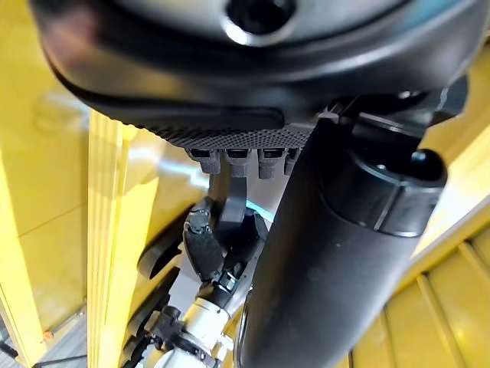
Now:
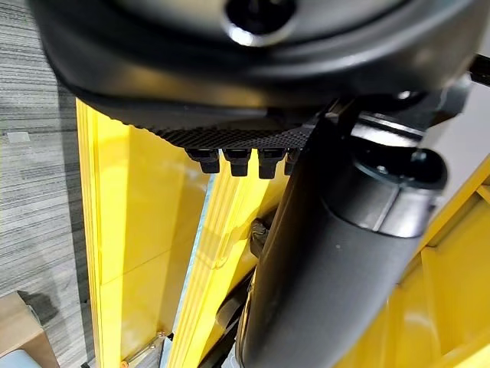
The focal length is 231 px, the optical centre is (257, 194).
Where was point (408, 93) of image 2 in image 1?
on the gripper
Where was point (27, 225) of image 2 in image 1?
out of view
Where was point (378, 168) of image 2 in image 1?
on the gripper
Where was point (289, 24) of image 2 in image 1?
on the gripper
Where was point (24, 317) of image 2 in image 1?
out of view
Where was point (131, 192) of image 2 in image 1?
[1, 131]
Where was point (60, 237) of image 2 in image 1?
out of view
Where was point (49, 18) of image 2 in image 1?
on the gripper
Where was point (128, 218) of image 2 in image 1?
[6, 166]
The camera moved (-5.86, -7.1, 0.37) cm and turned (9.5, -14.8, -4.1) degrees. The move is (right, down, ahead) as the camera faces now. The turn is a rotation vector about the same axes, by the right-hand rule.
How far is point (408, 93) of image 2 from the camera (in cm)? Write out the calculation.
Match in image 1: it moves with the camera, so can't triangulate
Estimated depth ≈ 4.8 cm
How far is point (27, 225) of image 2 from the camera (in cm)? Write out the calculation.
Match in image 1: out of view, so can't triangulate
Estimated depth ≈ 68.7 cm
